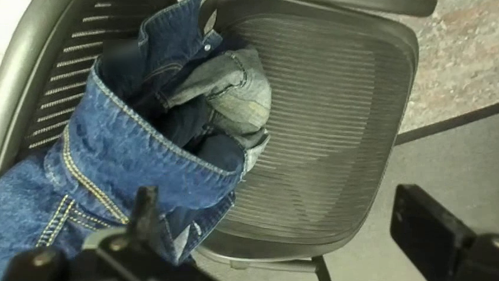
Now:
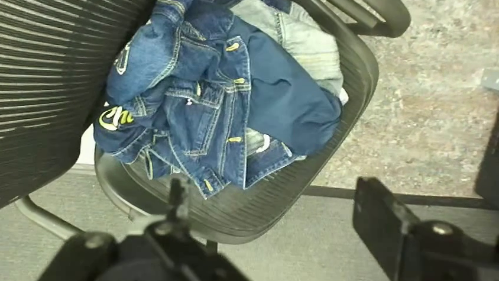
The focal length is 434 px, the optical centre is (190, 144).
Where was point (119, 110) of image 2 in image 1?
hidden
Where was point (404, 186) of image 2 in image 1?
[478, 101]
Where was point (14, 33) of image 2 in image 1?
hidden
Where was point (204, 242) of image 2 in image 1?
[308, 259]
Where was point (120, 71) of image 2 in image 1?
hidden
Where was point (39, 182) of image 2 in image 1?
out of view
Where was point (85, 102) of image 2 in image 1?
hidden
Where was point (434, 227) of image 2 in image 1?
on the gripper
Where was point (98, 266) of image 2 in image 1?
on the gripper
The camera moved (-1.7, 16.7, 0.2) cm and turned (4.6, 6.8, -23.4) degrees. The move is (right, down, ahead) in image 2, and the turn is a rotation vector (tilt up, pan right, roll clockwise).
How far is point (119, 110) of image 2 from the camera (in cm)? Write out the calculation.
Same point in image 1: hidden, so can't triangulate
Depth ≈ 70.4 cm
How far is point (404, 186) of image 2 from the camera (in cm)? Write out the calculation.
Same point in image 1: (478, 101)
Lens distortion: small
Corrected for the turn = (478, 101) rotated by (-4.6, -6.8, 23.4) degrees = (399, 237)
Parallax in y = 237 - 186 = 51 px
Pixels from centre = 237 - 144 = 93 px
Depth = (focal length · move down - pixels from centre · move ahead) / parallax = (434 · 16.7 - 93 · 0.2) / 51 = (7247.8 - 18.6) / 51 = 7229.2 / 51 = 141.7 cm
